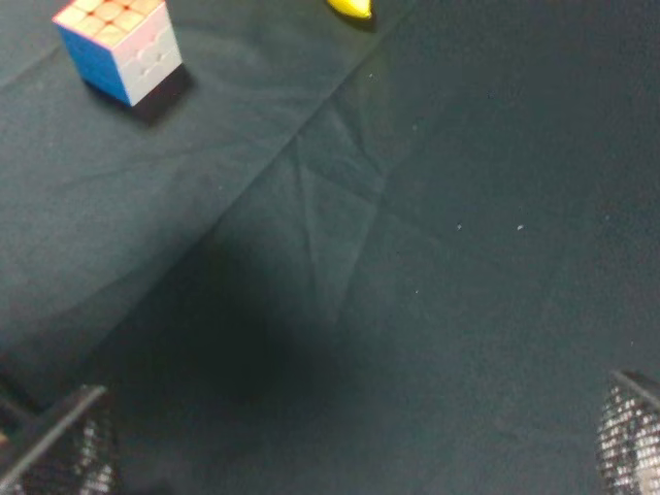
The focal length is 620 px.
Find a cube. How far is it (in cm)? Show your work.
Pixel: (120, 41)
Opposite edges: (76, 66), (170, 19)
Size in pixels = sqrt((170 - 76)**2 + (66 - 19)**2) = 105 px
Physical size ~ 8.0 cm
Distance = focal length * physical size / size in pixels = 620 * 8.0 / 105 = 47.2 cm
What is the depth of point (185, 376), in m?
0.373
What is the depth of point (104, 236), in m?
0.422
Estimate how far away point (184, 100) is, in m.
0.484
